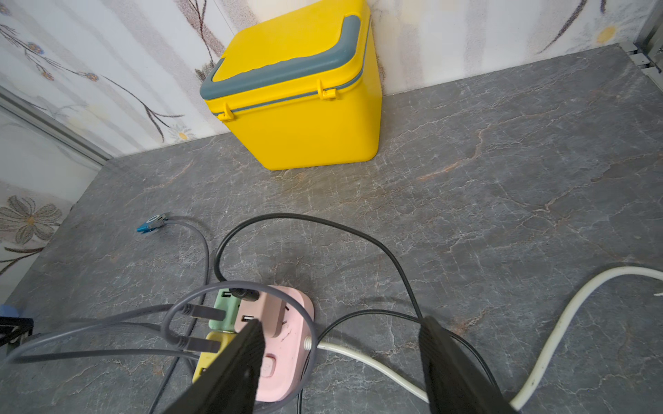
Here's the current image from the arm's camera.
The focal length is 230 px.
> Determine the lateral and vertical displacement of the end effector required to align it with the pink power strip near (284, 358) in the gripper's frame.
Left 52 millimeters, then down 141 millimeters
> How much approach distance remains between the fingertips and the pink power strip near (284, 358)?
76 millimeters
